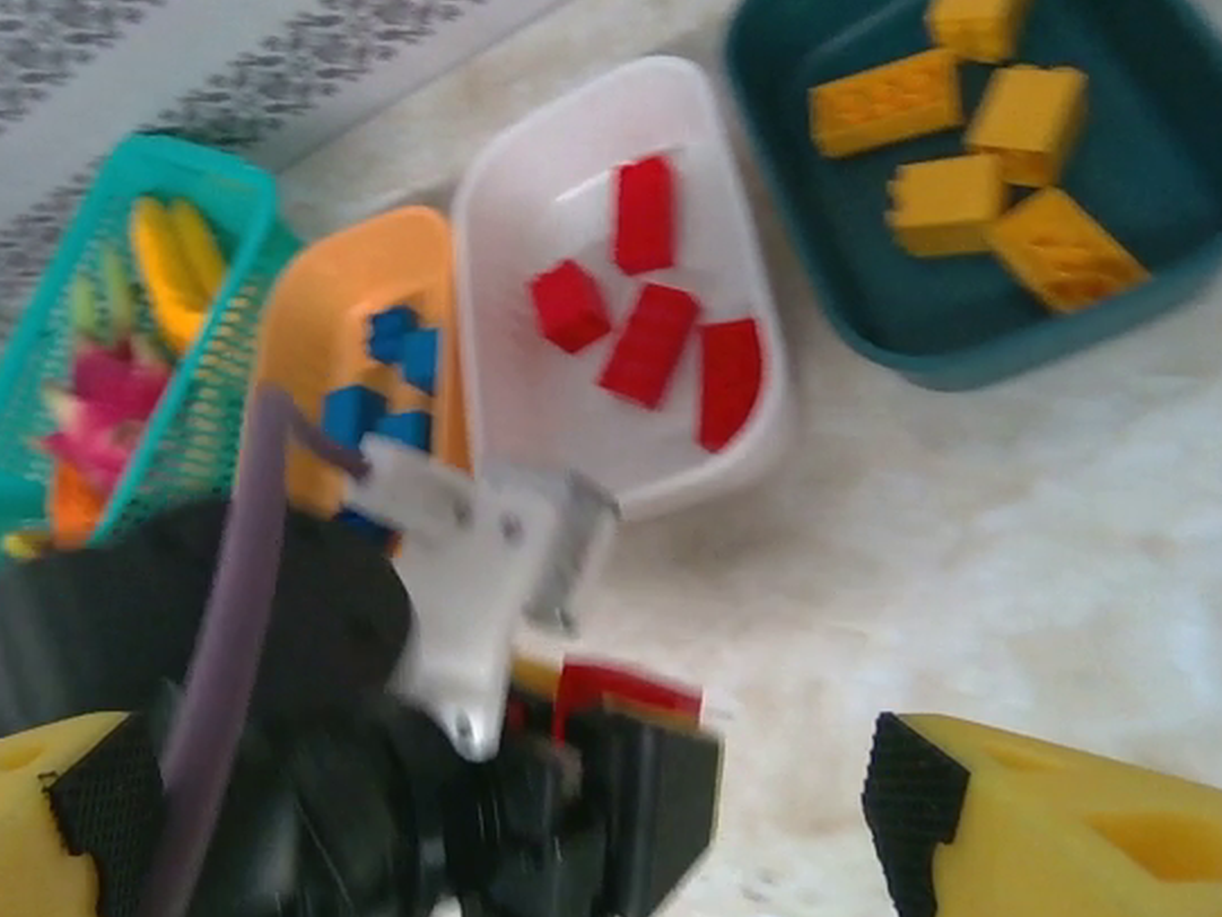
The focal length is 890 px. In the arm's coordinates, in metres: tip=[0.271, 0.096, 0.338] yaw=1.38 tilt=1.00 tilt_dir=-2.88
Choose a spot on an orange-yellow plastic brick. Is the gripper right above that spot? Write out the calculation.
Orange-yellow plastic brick: at (909, 98)
Going straight down, the gripper lands at: (997, 786)
Offset right in the image ≈ 0.029 m (measured parallel to the ground, though from here the point appears left of the landing spot)
Offset up in the image ≈ 0.309 m
Image right, in the arm's axes = (cos(yaw), sin(yaw)) = (cos(1.38), sin(1.38)) = (0.190, 0.982)
Image up, in the arm's axes = (-sin(yaw), cos(yaw)) = (-0.982, 0.190)
Move = offset right * image right + offset up * image up = 0.029 * (0.190, 0.982) + 0.309 * (-0.982, 0.190) = (-0.298, 0.087) m
Goal = tip + move = (0.271, 0.096) + (-0.298, 0.087) = (-0.027, 0.183) m
Length of the move = sqrt((-0.298)^2 + 0.087^2) = 0.310 m
Lined up (within 0.02 m)? 0.310 >= 0.02, so no
